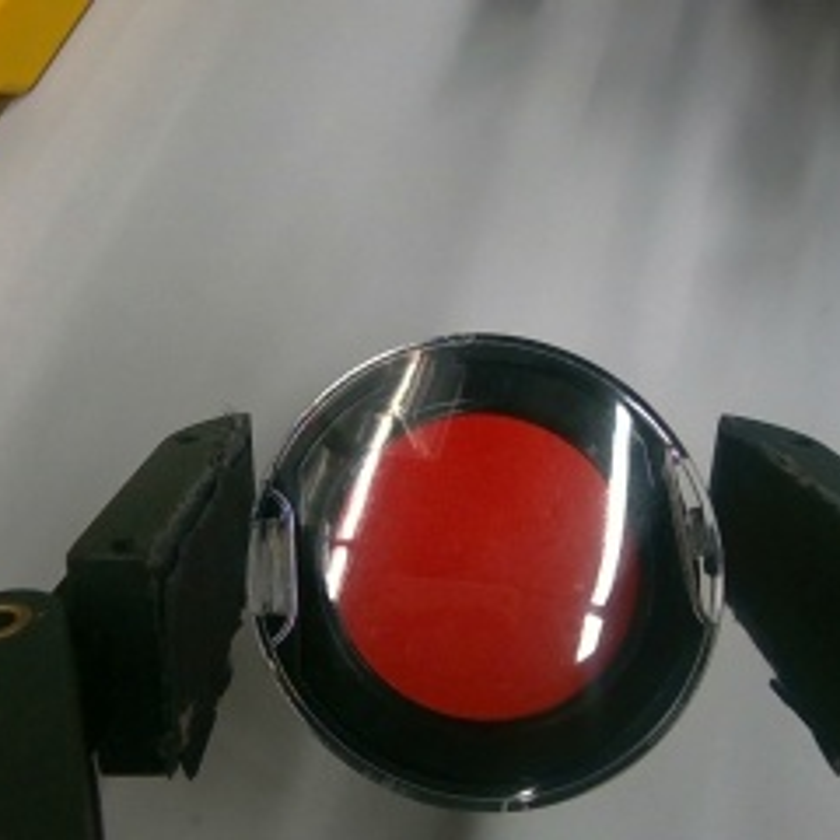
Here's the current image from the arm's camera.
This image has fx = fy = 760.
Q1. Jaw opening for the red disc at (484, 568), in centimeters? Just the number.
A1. 3.4

